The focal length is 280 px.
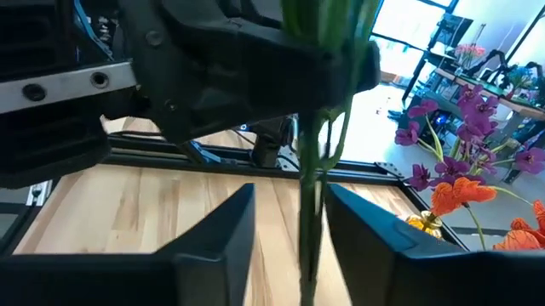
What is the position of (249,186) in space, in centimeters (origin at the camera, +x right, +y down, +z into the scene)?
(-0.8, 1.3, 10.3)

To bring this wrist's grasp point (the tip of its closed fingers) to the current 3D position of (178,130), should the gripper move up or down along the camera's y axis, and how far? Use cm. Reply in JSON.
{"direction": "up", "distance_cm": 2.7}

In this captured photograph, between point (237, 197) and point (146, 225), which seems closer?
point (237, 197)

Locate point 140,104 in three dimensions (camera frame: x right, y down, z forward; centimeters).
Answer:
(-5.6, -2.0, 11.9)

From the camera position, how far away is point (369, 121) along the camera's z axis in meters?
3.585

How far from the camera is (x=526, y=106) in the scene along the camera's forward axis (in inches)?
101.99

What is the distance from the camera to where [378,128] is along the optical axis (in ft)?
11.276

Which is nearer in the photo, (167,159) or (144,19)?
(144,19)

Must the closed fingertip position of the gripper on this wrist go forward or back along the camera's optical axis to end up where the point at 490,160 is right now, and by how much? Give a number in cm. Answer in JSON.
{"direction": "forward", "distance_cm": 18.5}

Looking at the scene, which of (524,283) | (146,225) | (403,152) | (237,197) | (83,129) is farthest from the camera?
(403,152)

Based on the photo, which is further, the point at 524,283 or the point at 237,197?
the point at 237,197

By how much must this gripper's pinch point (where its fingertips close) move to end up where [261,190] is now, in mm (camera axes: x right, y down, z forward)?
(-31, 63, 447)

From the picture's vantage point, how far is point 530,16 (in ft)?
10.088

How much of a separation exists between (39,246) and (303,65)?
1.417 feet

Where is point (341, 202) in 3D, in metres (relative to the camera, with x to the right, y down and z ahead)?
(0.022, 0.017, 0.089)

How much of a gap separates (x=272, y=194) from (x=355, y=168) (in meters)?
0.268

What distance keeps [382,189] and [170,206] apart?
1.628 ft

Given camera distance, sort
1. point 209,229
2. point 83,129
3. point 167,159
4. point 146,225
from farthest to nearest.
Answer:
point 167,159 → point 146,225 → point 83,129 → point 209,229

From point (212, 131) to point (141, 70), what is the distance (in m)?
0.034

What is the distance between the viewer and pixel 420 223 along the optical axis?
0.465 meters

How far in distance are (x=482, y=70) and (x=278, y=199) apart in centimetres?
377.7

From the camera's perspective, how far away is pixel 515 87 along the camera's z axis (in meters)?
2.778

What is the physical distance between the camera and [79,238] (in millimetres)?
370

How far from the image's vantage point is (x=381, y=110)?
403.5cm

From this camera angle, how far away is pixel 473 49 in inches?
122.89

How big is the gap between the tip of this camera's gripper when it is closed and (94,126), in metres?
0.088
